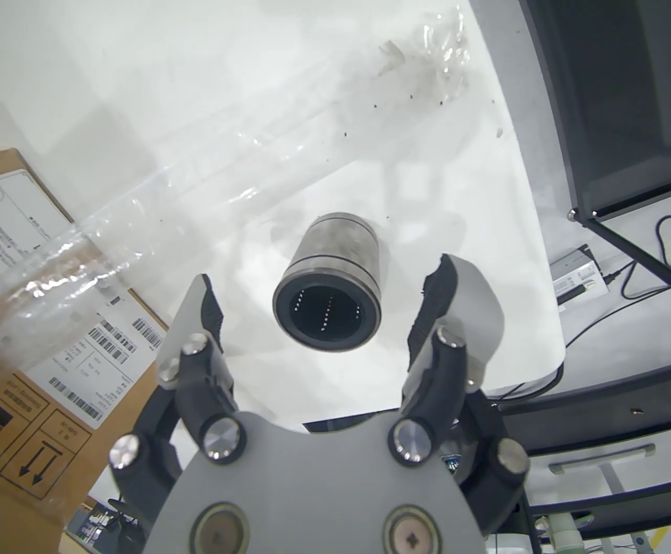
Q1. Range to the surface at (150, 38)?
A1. 12.6 centimeters

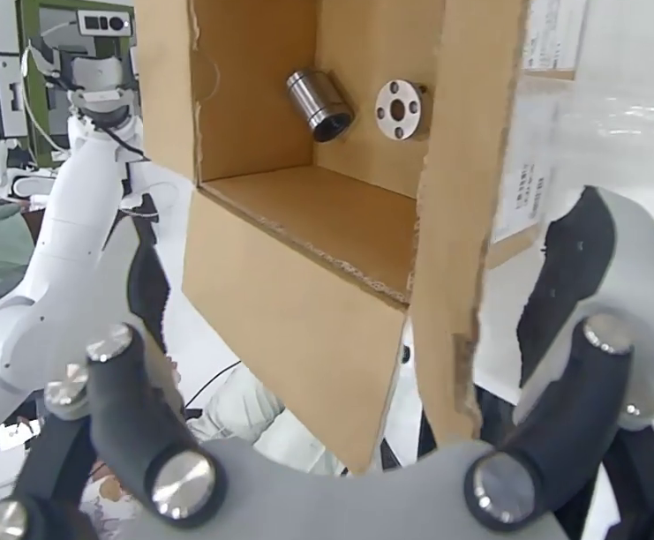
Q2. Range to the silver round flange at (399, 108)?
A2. 38.0 centimeters

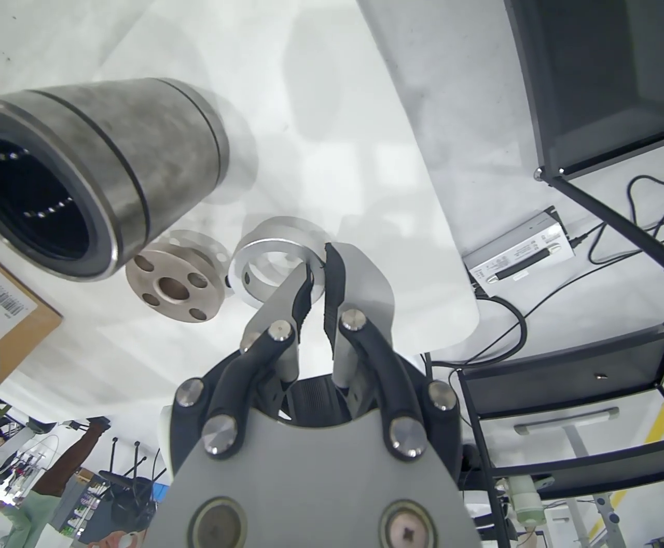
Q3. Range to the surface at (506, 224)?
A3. 69.9 centimeters

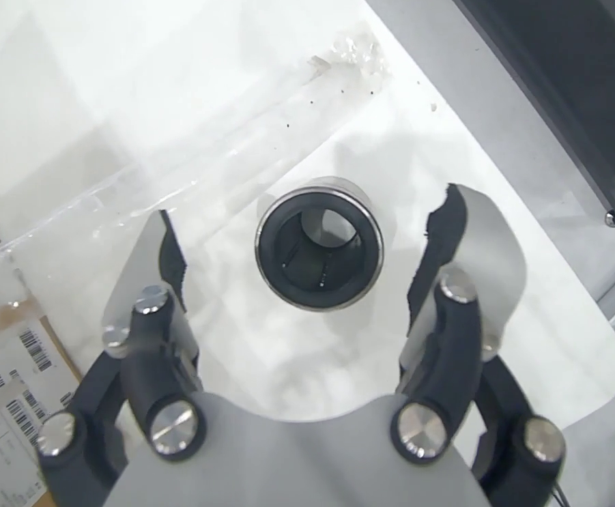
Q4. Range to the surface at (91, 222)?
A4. 22.3 centimeters

